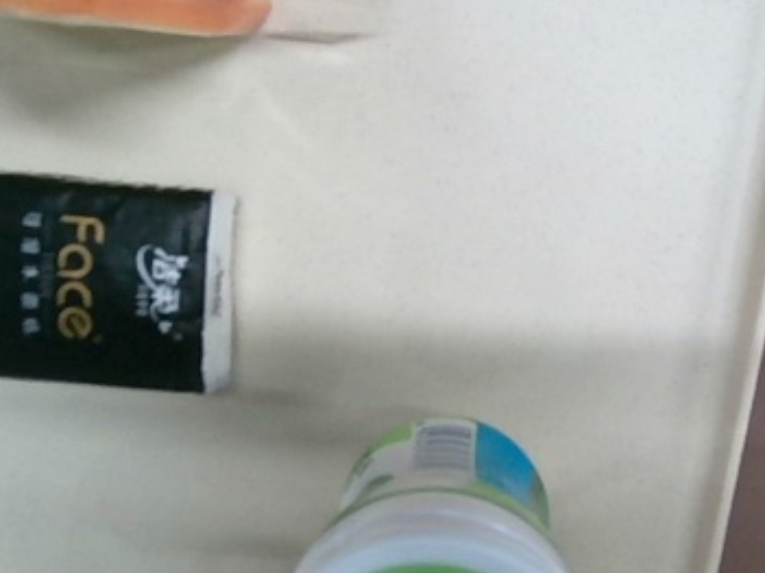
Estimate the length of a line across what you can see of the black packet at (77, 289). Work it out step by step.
True span: about 5.2 cm
Edge pixels: (70, 381), (87, 182)
Span in the image = sqrt((87 - 70)^2 + (381 - 182)^2) = 200 px
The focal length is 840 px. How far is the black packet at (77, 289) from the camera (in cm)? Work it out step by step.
Distance = focal length * true span / span in the image = 840 * 5.2 / 200 = 21.8 cm
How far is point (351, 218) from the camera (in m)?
0.24
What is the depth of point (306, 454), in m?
0.25
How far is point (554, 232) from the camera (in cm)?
24.1
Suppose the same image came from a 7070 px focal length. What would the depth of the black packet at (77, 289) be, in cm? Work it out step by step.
Distance = focal length * true span / span in the image = 7070 * 5.2 / 200 = 183.8 cm
